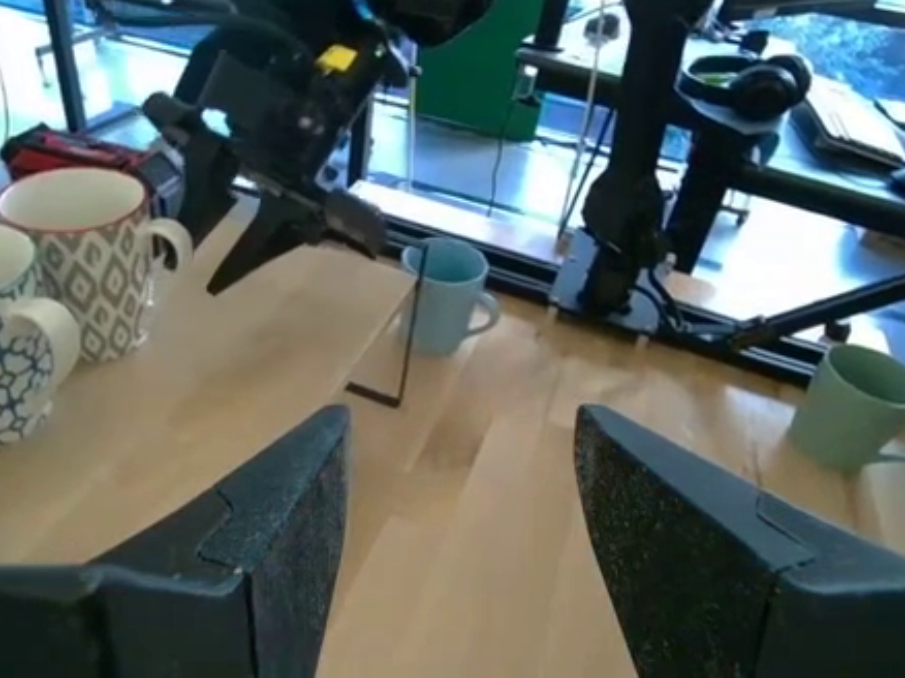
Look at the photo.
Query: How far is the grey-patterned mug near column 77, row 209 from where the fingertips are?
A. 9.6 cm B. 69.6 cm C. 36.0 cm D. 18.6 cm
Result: C
